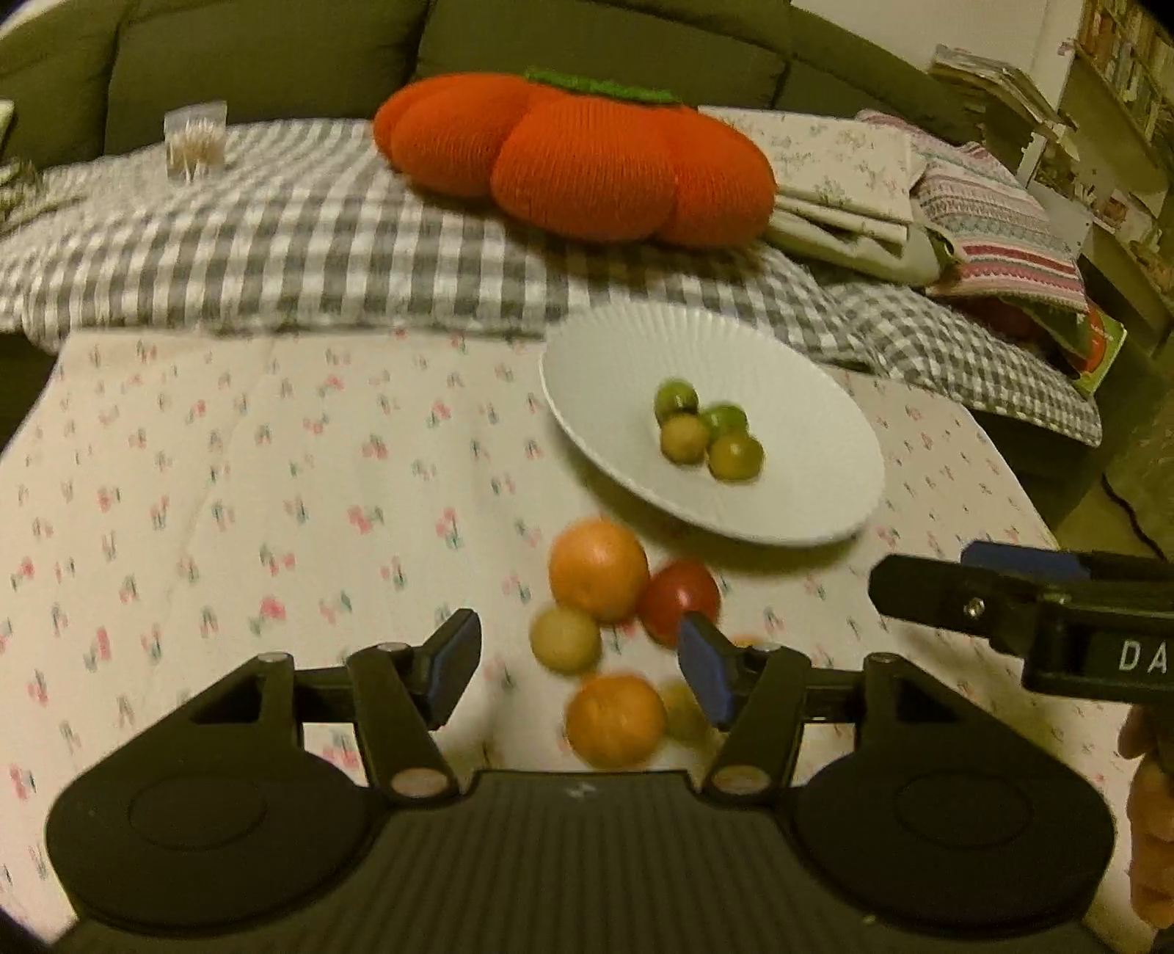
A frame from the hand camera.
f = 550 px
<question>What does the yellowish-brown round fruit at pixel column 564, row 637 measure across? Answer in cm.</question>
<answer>2.7</answer>
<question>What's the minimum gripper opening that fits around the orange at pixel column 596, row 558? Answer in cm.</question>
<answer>4.0</answer>
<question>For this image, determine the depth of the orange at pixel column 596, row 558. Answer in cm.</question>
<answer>21.3</answer>
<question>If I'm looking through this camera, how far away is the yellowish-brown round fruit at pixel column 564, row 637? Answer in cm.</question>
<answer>20.1</answer>
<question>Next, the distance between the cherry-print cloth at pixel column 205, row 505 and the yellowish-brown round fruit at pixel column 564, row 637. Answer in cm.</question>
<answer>18.7</answer>
